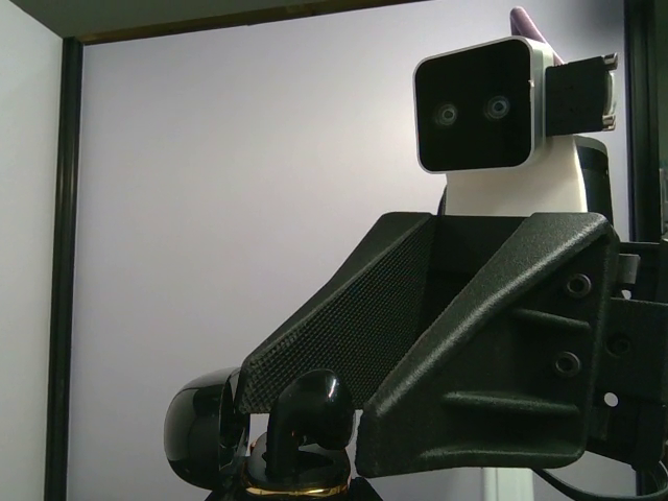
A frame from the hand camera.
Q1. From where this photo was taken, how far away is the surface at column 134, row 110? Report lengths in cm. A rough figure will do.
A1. 88 cm

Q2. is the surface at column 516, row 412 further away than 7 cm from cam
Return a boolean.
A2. true

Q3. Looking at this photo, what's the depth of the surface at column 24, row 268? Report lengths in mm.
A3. 775 mm

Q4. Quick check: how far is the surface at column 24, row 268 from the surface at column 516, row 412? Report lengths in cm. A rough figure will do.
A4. 90 cm

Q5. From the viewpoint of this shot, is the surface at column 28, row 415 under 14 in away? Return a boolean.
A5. false

